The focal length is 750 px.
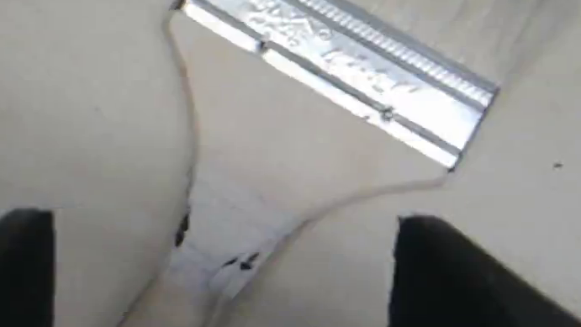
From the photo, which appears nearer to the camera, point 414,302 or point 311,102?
point 414,302

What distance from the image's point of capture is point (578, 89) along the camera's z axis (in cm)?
22.9

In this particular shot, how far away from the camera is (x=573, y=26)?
229mm

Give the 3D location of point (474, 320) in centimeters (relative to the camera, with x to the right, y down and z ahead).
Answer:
(2.1, 1.8, 9.3)

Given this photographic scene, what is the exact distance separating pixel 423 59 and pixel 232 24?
0.189 feet

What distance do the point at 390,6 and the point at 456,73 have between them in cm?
2.8

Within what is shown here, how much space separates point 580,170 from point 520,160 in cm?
1.7

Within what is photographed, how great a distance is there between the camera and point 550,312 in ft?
0.302

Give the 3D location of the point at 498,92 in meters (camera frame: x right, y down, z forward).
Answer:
(0.060, -0.021, 0.228)

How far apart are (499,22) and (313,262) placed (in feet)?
0.294

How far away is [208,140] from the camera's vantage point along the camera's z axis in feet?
0.734

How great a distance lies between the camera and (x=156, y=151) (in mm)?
224

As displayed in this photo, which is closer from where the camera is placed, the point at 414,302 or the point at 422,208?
the point at 414,302

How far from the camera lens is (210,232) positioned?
22.0 centimetres

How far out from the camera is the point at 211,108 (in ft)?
0.735

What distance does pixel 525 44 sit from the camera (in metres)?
0.228

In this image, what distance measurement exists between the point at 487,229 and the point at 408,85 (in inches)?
1.85

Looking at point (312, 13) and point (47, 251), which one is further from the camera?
point (312, 13)

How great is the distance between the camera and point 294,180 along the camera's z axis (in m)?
0.224

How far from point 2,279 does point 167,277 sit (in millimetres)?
126

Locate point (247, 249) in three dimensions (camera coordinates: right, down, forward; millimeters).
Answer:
(-12, 25, 219)
